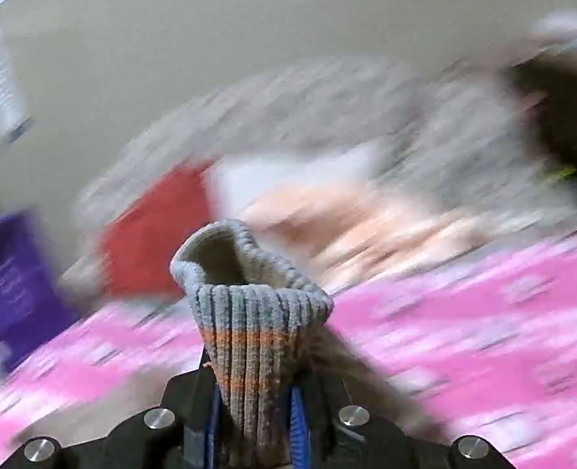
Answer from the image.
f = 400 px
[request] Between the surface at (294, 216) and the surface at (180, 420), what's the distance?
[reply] 64.0 centimetres.
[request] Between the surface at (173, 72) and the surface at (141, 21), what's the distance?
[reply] 22.7 centimetres.
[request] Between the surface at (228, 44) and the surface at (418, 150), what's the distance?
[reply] 67.3 centimetres.
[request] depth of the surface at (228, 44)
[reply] 112.8 centimetres.
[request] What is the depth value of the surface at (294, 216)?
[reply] 71.6 centimetres.
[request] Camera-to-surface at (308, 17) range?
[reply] 105.2 centimetres.
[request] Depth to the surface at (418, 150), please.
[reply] 87.8 centimetres.
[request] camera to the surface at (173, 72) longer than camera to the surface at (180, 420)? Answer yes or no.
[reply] Yes.
